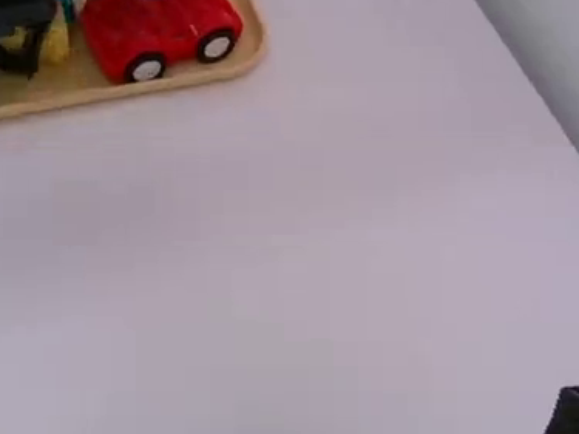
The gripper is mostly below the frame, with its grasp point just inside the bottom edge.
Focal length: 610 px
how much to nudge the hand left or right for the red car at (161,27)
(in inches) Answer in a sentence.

The sideways correction needed to align the end effector with the red car at (161,27) is 2.5 in left.

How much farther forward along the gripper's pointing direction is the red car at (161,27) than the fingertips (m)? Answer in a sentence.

In the gripper's forward direction, the gap from the tips to the red car at (161,27) measures 0.304 m.

